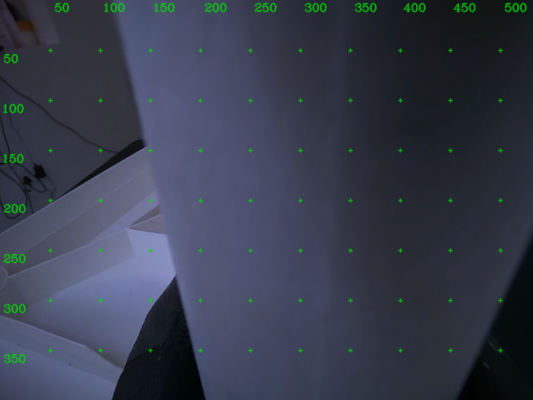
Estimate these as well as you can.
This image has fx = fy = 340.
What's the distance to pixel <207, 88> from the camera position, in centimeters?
Approximately 4.8 cm
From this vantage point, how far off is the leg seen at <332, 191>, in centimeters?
Approximately 4.7 cm
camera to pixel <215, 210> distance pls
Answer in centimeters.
Approximately 5.4 cm
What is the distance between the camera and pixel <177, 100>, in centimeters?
Approximately 5.1 cm
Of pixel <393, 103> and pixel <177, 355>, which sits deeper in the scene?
Pixel <177, 355>
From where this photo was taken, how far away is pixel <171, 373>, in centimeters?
Approximately 6.0 cm
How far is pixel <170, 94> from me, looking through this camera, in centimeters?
Approximately 5.2 cm
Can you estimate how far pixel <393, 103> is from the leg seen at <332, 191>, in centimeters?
Approximately 1.4 cm
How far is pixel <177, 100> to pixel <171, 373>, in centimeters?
Approximately 4.7 cm
